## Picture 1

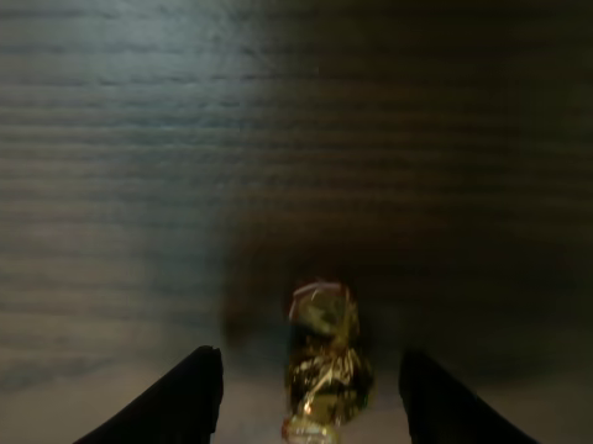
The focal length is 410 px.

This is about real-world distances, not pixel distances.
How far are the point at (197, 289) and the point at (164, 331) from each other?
1.6 centimetres
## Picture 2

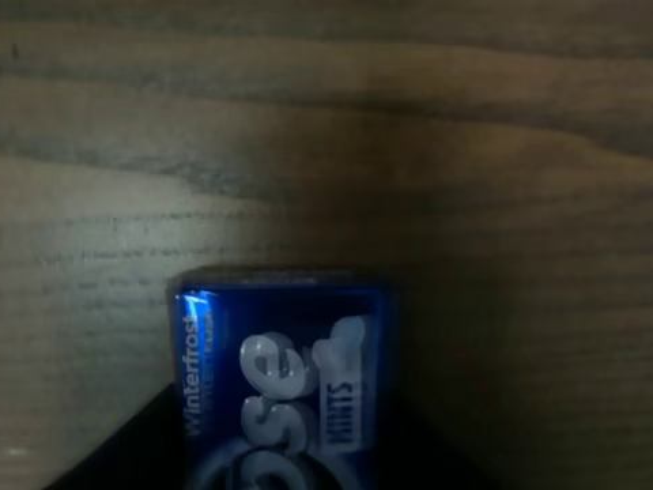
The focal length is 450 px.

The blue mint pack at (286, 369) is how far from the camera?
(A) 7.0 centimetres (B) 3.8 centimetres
(A) 7.0 centimetres
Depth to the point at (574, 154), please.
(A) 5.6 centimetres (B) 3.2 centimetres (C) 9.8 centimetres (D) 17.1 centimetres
(C) 9.8 centimetres
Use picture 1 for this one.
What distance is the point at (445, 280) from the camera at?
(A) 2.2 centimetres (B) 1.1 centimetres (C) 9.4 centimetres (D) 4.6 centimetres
(C) 9.4 centimetres
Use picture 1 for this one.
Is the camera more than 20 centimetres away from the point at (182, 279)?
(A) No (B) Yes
(A) No
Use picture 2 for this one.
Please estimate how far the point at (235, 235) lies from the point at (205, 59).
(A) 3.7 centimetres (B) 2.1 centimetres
(A) 3.7 centimetres
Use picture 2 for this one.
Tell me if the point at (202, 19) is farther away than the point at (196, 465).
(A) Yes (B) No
(A) Yes
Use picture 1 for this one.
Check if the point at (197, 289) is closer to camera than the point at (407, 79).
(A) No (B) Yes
(A) No
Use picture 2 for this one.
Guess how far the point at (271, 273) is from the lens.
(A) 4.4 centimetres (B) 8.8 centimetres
(B) 8.8 centimetres
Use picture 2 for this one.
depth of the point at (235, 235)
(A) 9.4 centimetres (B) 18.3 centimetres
(A) 9.4 centimetres
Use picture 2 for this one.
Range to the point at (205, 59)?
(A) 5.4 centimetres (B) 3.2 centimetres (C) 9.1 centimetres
(C) 9.1 centimetres
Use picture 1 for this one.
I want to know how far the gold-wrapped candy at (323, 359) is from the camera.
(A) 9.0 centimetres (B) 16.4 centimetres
(A) 9.0 centimetres
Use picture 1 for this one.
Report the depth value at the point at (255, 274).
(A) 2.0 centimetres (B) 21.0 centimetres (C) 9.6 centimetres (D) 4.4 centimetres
(C) 9.6 centimetres
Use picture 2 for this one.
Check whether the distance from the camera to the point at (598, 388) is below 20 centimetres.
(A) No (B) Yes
(B) Yes
